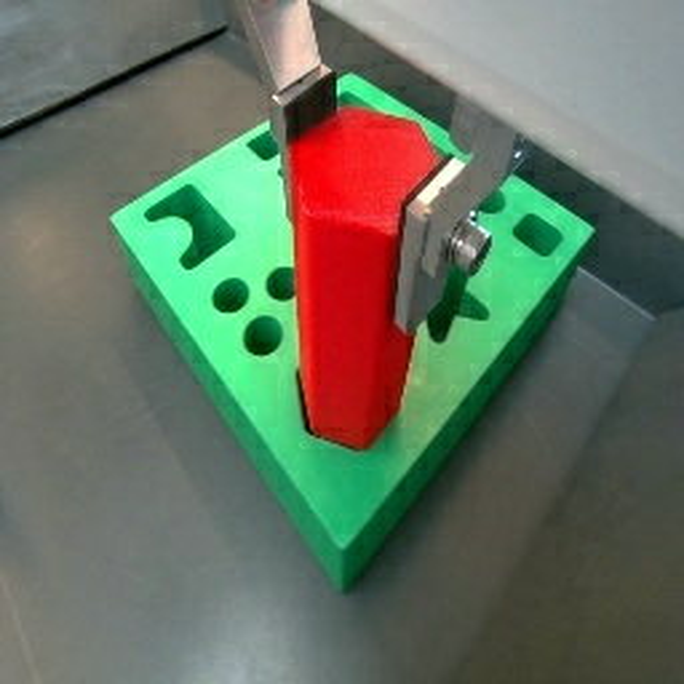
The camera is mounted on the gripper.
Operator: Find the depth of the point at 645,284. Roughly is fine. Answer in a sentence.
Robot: In this image, the depth of the point at 645,284 is roughly 296 mm.
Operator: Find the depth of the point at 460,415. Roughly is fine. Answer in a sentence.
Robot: In this image, the depth of the point at 460,415 is roughly 220 mm.
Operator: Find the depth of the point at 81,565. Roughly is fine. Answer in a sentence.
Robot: In this image, the depth of the point at 81,565 is roughly 218 mm.
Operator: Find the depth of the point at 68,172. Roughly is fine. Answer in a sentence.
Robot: In this image, the depth of the point at 68,172 is roughly 394 mm.
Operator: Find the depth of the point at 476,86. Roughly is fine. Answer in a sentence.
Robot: In this image, the depth of the point at 476,86 is roughly 77 mm.
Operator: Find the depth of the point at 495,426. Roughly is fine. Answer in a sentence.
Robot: In this image, the depth of the point at 495,426 is roughly 259 mm.
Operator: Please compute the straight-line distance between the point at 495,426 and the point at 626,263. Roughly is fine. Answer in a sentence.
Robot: As the crow flies, the point at 495,426 to the point at 626,263 is 145 mm.
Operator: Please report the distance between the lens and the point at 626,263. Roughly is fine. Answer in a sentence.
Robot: The distance from the camera to the point at 626,263 is 300 mm.
